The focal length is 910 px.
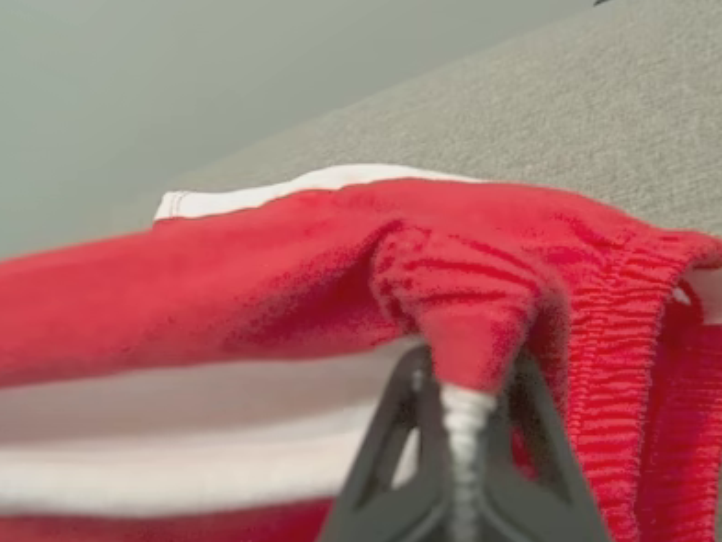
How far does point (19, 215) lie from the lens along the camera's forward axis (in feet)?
3.267

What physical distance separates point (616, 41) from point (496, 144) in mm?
68

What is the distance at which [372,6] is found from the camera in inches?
29.70

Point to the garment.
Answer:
(173, 340)

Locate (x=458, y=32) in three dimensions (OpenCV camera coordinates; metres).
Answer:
(0.082, -0.198, 0.751)

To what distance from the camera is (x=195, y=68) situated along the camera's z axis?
2.729 ft

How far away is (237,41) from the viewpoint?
2.634 feet

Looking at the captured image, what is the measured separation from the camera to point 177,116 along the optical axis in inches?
34.20

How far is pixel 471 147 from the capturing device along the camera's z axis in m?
0.330

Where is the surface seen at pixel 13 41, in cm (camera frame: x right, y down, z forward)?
(-31.4, -20.9, 85.3)

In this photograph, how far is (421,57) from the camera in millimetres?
773

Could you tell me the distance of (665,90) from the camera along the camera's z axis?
0.288m
